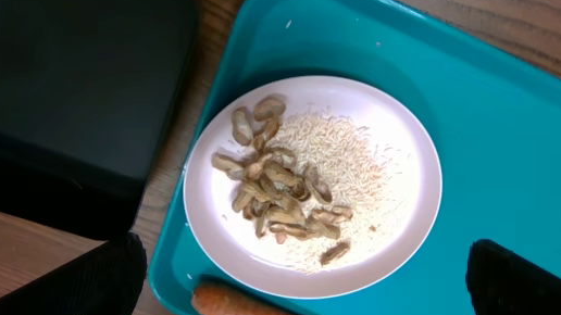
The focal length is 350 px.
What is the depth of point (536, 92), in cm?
25.3
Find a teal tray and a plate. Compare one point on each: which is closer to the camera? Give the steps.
Teal tray: at (547, 153), depth ≈ 27.3 cm
Plate: at (339, 96), depth ≈ 24.4 cm
Depths: 24.4 < 27.3
Answer: plate
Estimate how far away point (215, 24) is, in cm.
23.0
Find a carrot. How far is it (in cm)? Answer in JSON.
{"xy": [221, 302], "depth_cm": 29.3}
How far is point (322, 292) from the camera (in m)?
0.292
